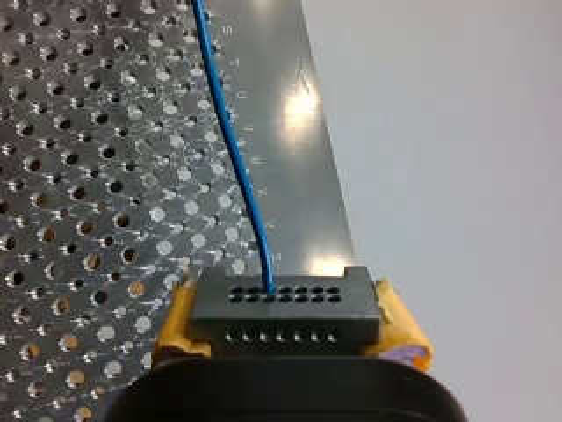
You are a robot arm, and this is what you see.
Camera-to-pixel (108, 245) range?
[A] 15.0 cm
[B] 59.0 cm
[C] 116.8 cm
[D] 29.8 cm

D

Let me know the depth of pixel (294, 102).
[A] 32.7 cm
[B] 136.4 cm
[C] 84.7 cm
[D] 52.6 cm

A

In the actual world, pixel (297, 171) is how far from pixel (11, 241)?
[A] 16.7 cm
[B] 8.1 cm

A

